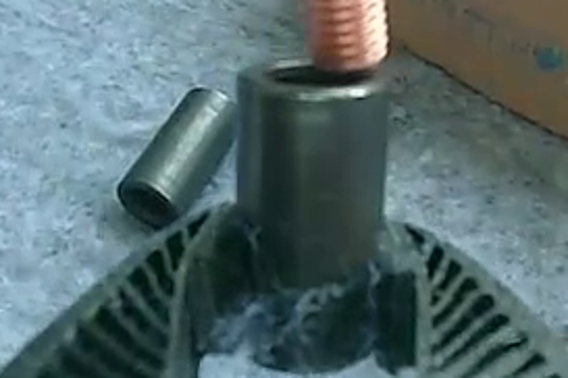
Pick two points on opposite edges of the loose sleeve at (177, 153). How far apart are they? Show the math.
Actual size ~ 1.8 cm
Opposite edges: (155, 137), (211, 179)
Size in pixels = sqrt((211 - 155)**2 + (179 - 137)**2) = 70 px
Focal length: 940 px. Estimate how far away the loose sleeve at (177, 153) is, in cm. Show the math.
Distance = focal length * actual size / size in pixels = 940 * 1.8 / 70 = 24.2 cm
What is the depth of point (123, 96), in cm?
26.5
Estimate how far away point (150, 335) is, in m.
0.10
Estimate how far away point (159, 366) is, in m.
0.09
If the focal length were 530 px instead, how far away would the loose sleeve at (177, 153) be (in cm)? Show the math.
Distance = focal length * actual size / size in pixels = 530 * 1.8 / 70 = 13.6 cm
